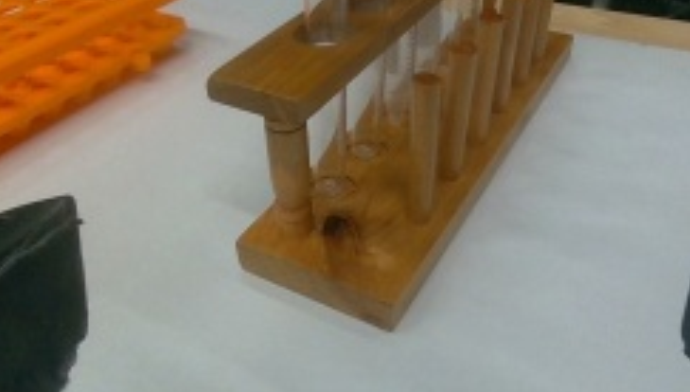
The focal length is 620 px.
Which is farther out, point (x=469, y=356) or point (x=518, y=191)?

point (x=518, y=191)

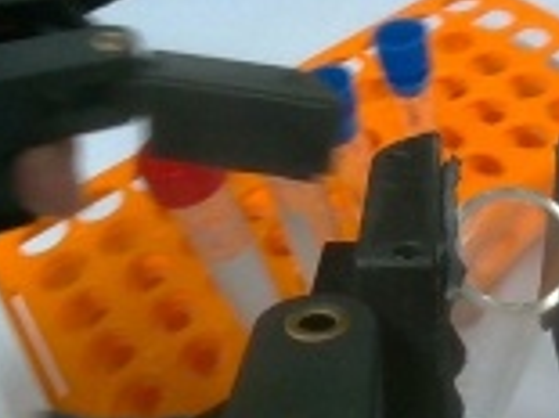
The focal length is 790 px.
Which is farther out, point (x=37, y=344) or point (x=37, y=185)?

point (x=37, y=344)

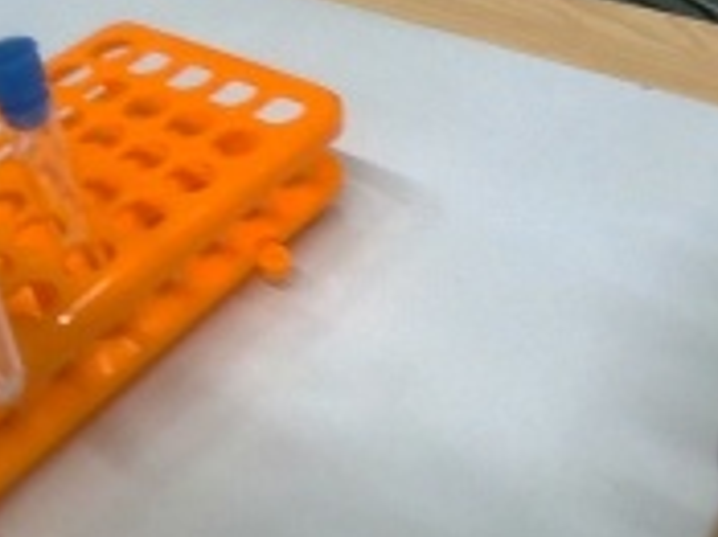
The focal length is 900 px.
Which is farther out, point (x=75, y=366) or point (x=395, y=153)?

point (x=395, y=153)

